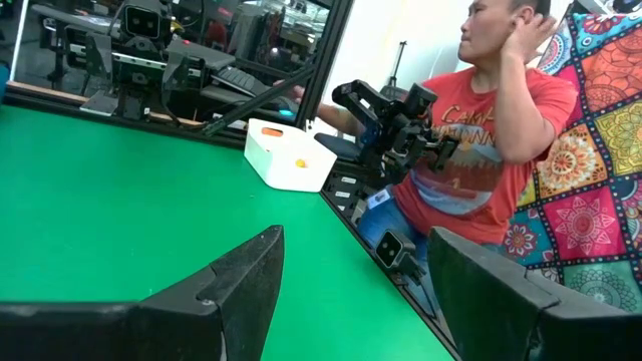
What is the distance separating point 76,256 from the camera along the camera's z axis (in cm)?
31.3

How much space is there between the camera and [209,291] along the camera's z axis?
0.063 m

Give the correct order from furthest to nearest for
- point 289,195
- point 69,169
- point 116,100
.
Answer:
point 116,100 → point 289,195 → point 69,169

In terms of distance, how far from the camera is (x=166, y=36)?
0.504 m

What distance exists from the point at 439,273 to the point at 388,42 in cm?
361.7

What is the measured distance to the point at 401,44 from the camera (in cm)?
332.1

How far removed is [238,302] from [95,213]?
40.2 centimetres

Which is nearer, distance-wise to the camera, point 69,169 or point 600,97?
point 69,169

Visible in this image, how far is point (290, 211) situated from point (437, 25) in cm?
333.8

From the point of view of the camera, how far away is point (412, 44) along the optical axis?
3312 millimetres

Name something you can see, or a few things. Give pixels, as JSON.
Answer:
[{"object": "red shirt", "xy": [471, 131]}]

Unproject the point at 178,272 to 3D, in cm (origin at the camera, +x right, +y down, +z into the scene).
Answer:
(-15.4, 9.3, 34.1)

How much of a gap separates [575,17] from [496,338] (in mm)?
2080

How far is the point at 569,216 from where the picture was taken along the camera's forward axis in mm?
1301

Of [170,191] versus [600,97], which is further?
[600,97]

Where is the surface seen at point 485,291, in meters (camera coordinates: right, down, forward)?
(0.035, 0.023, 0.071)

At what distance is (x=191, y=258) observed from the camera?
0.368m

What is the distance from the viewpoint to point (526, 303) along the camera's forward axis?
2.29 inches
